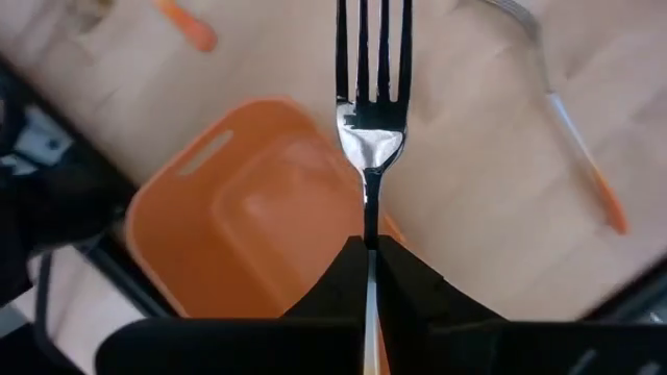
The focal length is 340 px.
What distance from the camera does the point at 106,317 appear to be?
1.037ft

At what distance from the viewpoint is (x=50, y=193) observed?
0.757ft

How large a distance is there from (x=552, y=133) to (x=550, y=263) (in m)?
0.10

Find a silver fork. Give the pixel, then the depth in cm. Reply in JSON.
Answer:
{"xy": [371, 135], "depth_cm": 10.0}

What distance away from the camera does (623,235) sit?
9.80 inches

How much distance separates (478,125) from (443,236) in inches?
3.51

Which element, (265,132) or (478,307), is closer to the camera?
(478,307)

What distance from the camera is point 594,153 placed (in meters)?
0.24

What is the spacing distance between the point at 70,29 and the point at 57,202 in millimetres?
154

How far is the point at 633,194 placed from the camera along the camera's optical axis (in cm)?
24.3

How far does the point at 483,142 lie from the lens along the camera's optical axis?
0.821 feet

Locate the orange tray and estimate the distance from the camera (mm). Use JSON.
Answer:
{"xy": [240, 208], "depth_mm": 282}

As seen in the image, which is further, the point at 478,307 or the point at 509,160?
the point at 509,160

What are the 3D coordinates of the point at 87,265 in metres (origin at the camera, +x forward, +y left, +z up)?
(0.307, 0.229, -0.068)

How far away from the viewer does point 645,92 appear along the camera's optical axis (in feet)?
0.76

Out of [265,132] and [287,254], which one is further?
[287,254]

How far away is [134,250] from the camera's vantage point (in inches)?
8.23

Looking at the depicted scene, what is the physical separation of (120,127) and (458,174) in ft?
0.93

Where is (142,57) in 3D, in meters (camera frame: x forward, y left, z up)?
(0.275, 0.160, 0.110)
